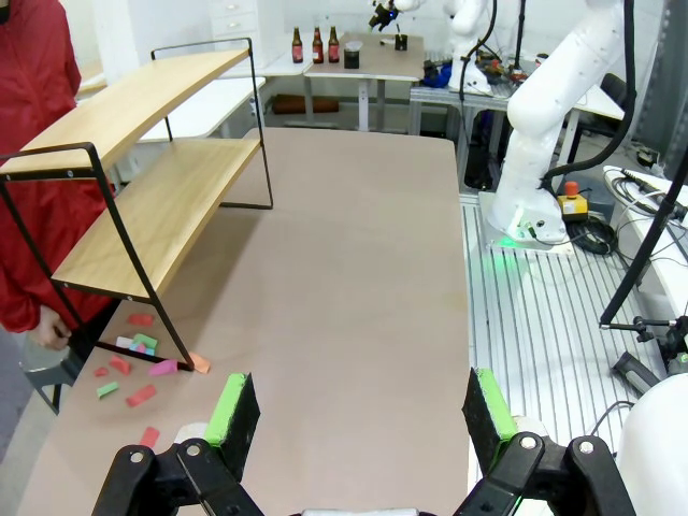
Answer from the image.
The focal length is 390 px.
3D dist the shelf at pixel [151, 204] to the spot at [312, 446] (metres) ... 0.428
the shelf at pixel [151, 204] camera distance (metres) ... 0.553
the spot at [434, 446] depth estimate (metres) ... 0.449
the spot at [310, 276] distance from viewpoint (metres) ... 0.666
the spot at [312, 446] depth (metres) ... 0.453
